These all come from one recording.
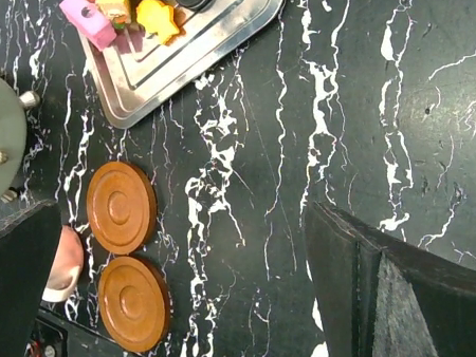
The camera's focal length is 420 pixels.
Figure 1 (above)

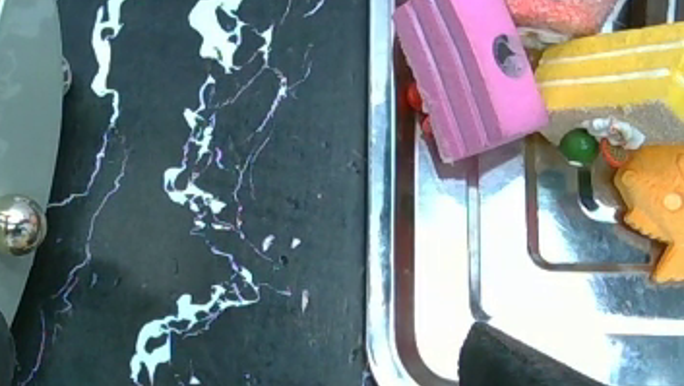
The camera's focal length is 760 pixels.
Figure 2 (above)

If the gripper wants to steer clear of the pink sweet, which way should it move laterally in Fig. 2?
left
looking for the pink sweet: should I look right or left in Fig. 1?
left
